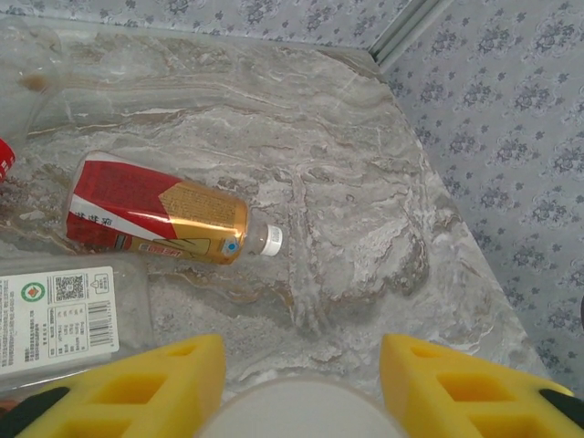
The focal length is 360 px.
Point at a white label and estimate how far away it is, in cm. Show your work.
Position in the image: (57, 315)
Edges: (51, 272), (60, 361)
Size in the image = sqrt((60 - 51)**2 + (361 - 272)**2) = 89 px
Physical size ~ 5.8 cm
Distance = focal length * physical size / size in the image = 360 * 5.8 / 89 = 23.5 cm
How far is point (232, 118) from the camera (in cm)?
44.4
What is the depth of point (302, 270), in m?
0.406
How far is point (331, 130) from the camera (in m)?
0.530
